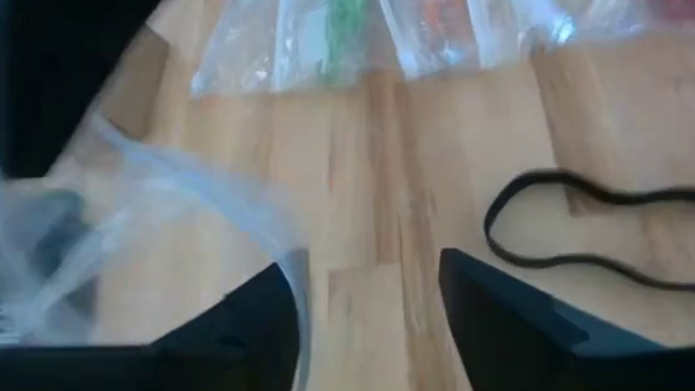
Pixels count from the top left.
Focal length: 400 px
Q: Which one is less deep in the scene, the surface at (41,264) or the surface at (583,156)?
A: surface at (583,156)
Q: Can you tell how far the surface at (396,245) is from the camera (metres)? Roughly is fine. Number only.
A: 0.23
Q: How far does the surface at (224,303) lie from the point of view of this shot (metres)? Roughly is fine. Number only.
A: 0.07
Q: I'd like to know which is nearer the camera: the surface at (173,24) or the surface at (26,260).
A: surface at (26,260)
